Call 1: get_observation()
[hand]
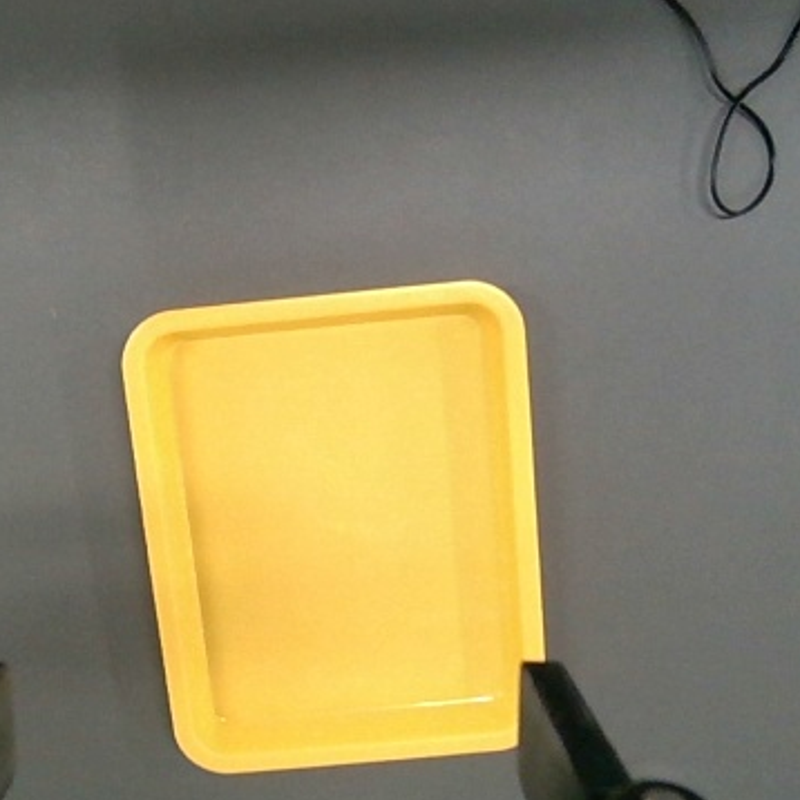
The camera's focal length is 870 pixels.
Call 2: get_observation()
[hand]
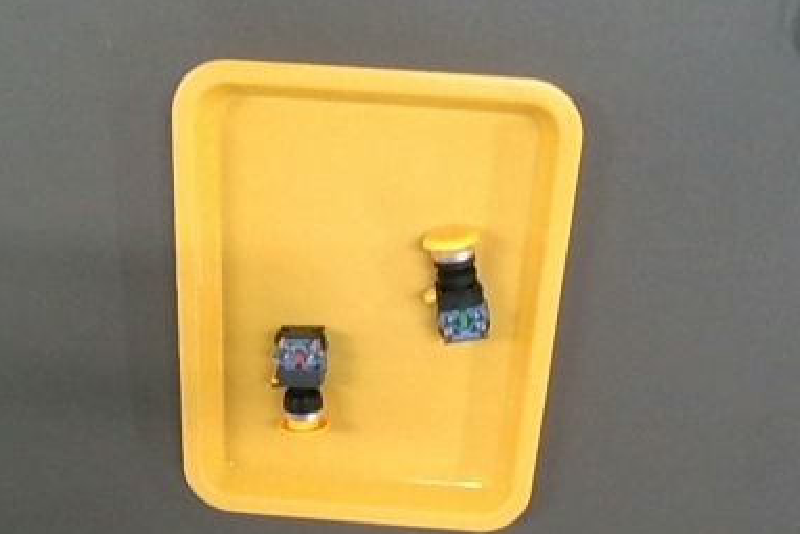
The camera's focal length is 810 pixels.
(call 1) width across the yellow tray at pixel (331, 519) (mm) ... 265
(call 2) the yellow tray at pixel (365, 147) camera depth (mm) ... 551
